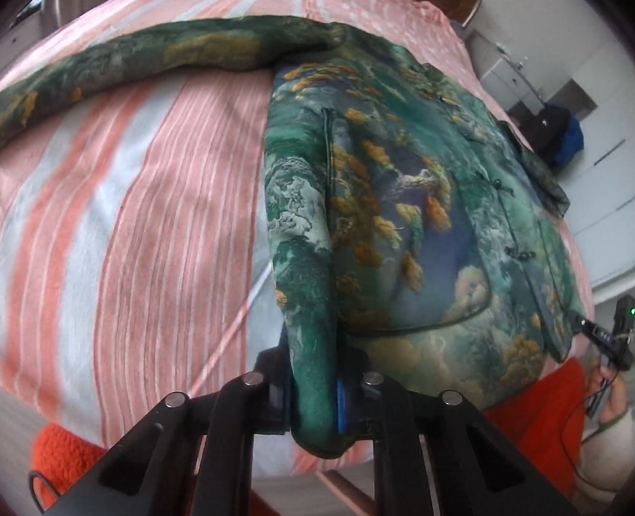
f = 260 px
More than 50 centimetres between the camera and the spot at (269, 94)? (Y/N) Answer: N
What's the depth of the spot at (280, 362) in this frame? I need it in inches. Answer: I'd say 3.4 inches.
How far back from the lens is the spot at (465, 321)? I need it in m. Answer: It's roughly 0.158 metres from the lens.
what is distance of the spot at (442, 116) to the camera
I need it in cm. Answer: Maybe 28.6 centimetres.
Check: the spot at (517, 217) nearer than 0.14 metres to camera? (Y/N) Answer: N
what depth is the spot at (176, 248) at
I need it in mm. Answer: 133 millimetres.
